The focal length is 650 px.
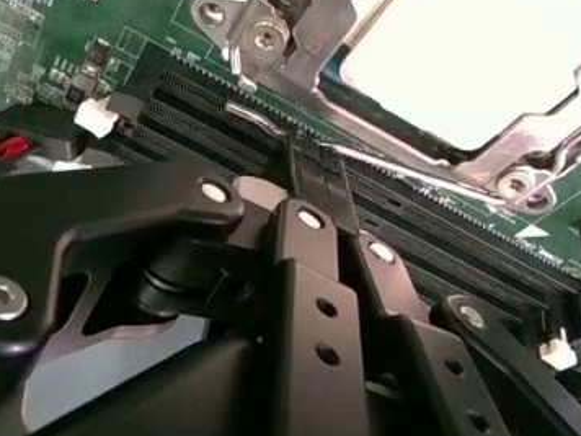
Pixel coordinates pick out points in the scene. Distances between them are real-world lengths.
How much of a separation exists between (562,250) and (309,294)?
113mm

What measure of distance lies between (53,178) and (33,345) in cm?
3.3

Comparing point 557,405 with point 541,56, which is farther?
point 541,56

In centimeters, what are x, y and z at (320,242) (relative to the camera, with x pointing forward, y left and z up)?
(11.5, -0.5, -0.4)

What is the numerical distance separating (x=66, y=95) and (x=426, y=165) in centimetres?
9.4

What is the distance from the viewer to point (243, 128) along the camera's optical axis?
16.0 centimetres

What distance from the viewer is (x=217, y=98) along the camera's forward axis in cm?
15.3

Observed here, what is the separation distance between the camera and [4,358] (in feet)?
0.216

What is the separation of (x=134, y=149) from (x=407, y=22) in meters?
0.079

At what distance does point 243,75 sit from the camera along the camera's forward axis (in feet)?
0.483

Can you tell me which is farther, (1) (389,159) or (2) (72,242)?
(1) (389,159)

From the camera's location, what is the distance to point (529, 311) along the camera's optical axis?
0.197m

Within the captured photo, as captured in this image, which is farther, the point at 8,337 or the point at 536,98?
the point at 536,98

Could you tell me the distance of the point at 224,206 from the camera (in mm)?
111

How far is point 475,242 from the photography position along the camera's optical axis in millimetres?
180

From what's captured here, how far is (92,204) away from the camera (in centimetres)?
9.2

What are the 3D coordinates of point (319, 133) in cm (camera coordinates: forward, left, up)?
(16.0, -0.7, 2.1)
